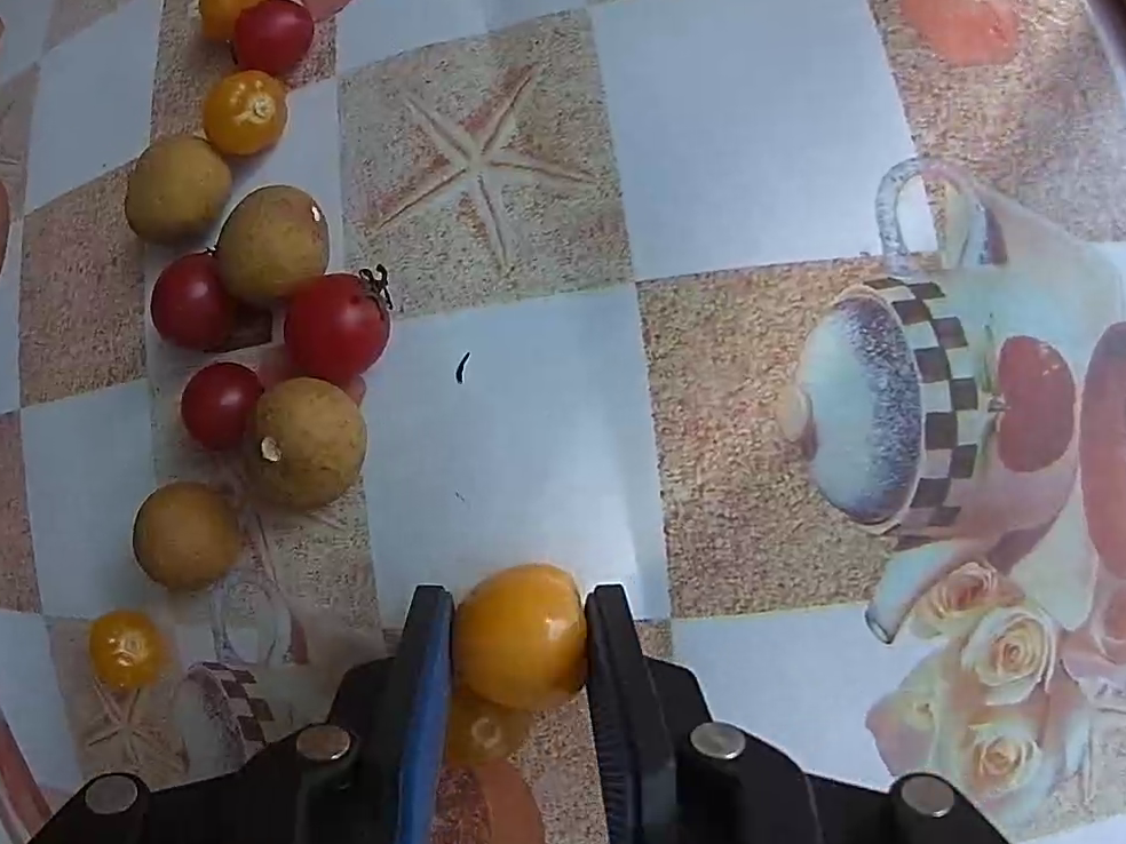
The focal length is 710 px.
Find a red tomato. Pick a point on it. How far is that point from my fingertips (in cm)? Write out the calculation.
Where the fingertips would meet: at (521, 627), depth ≈ 12.9 cm
Red tomato: at (338, 320), depth ≈ 13.3 cm
Ahead = object depth − fingertip depth = 13.3 − 12.9 = 0.4 cm
Right of the fingertips ≈ -3.6 cm
Down from the fingertips ≈ -5.8 cm
Straight-line distance = √(ahead² + right² + down²) = √(0.4² + (-3.6)² + (-5.8)²) = 6.8 cm
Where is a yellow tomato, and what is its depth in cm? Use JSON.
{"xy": [243, 113], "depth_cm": 14.2}
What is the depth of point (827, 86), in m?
0.123
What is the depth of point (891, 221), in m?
0.120
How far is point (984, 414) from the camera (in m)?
0.115
